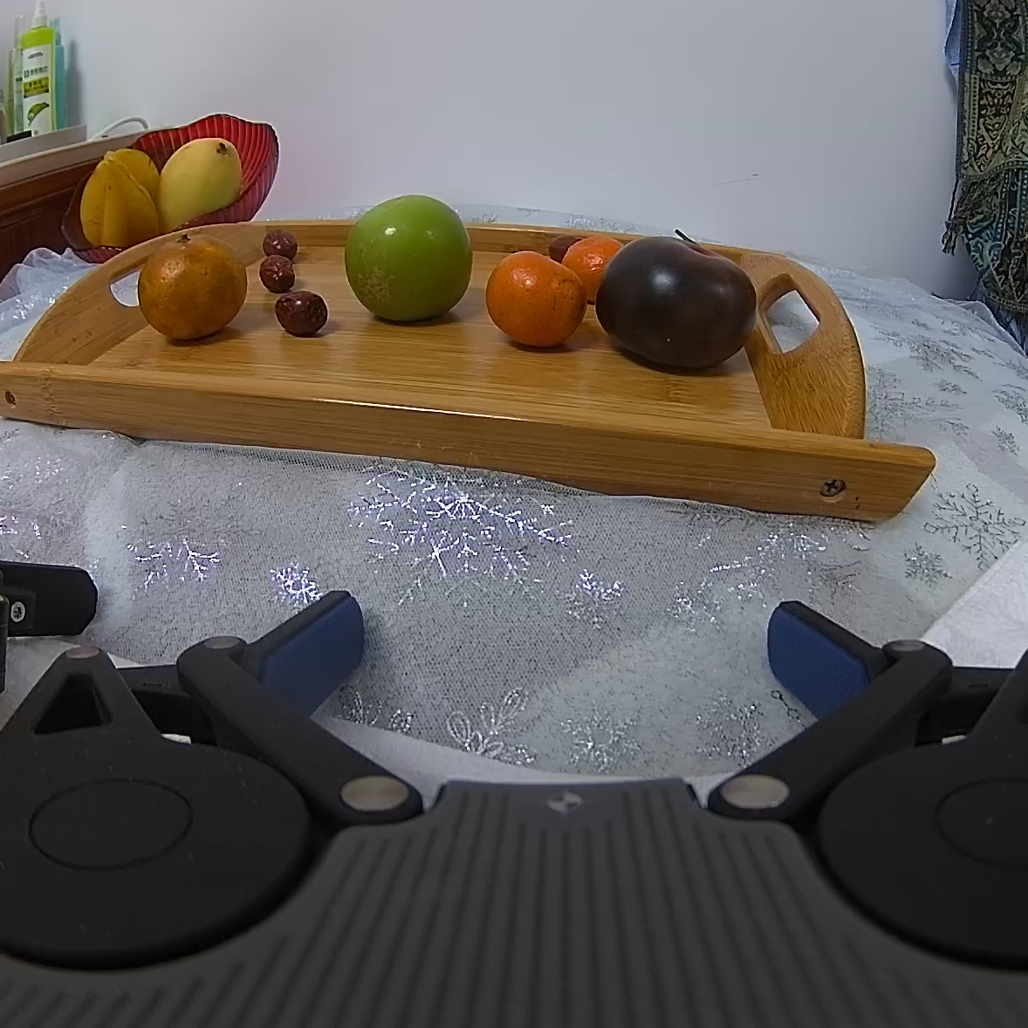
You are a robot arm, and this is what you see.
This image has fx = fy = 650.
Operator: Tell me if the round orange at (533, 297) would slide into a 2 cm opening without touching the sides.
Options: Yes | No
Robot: No
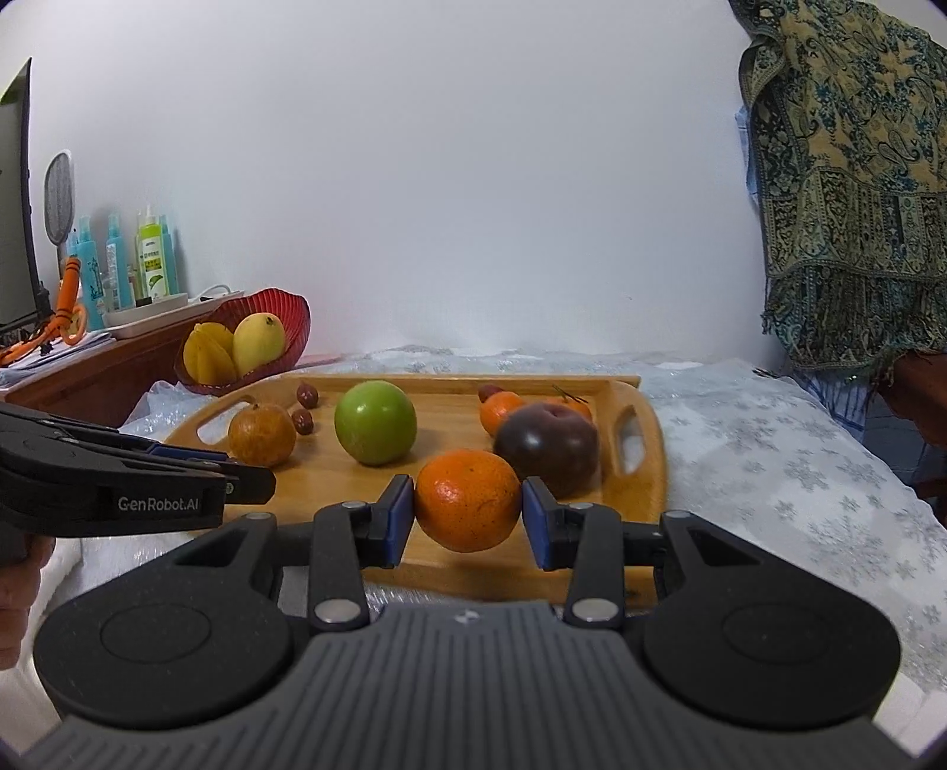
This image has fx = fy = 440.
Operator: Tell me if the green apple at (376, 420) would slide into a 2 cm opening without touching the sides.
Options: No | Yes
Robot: No
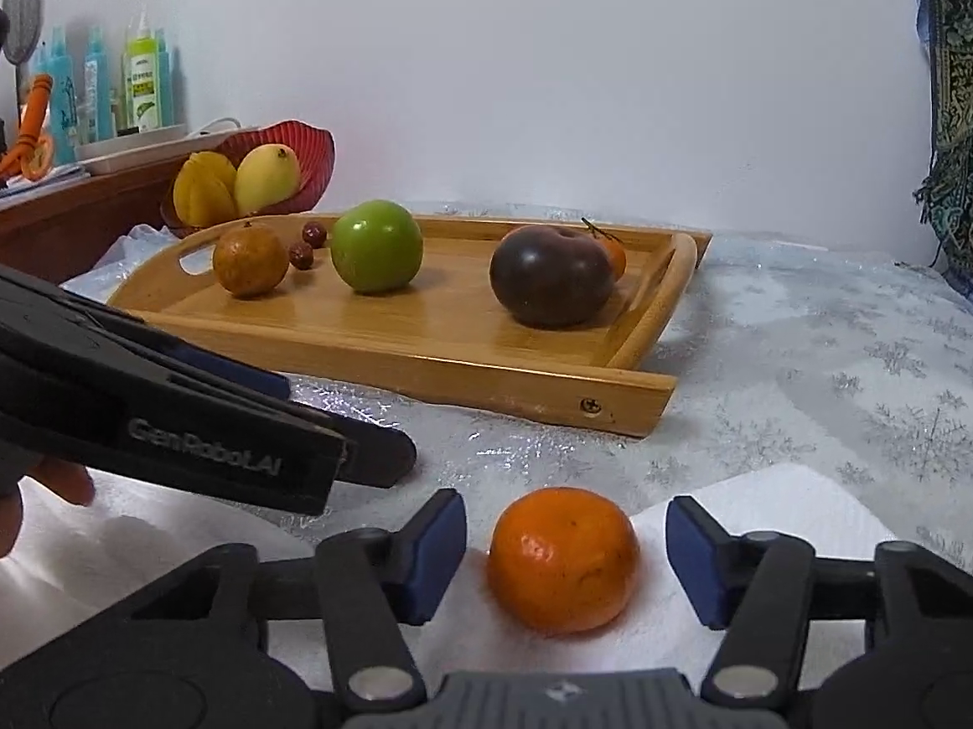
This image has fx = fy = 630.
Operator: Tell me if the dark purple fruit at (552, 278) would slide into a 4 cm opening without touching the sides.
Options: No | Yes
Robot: No
